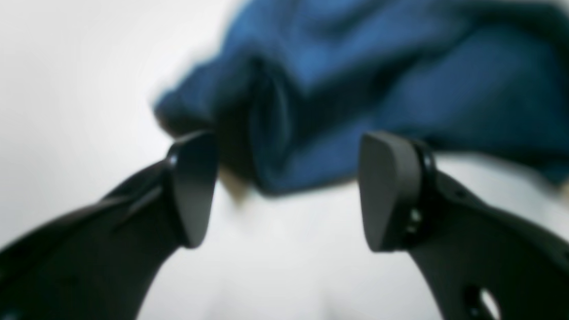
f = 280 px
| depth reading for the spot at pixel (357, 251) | 0.22 m |
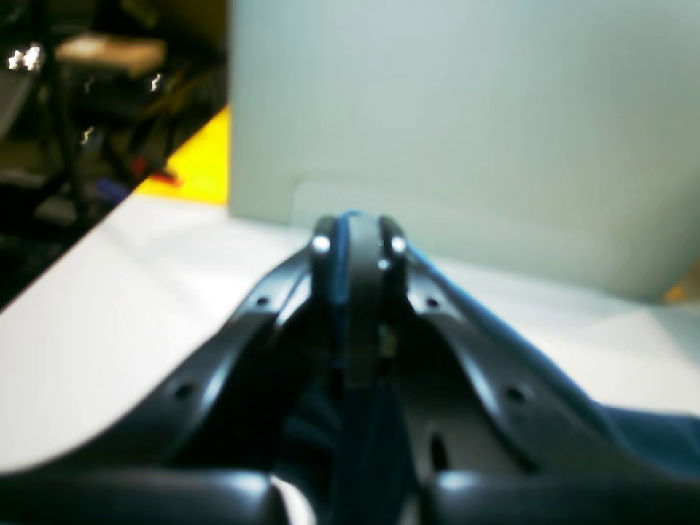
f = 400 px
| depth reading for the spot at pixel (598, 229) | 0.62 m |
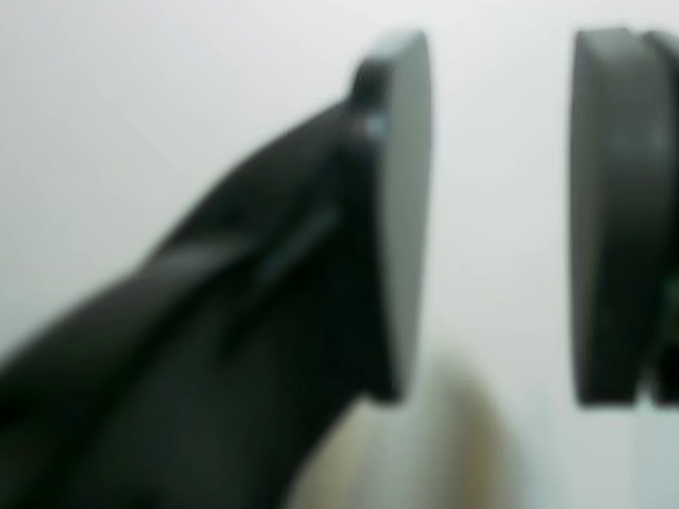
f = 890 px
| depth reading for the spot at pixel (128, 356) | 0.07 m |
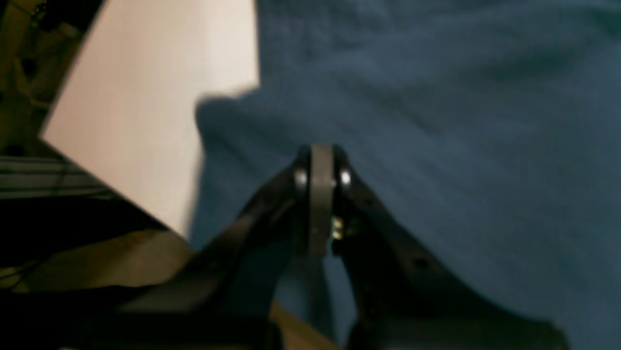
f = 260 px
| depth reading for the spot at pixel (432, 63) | 0.15 m |
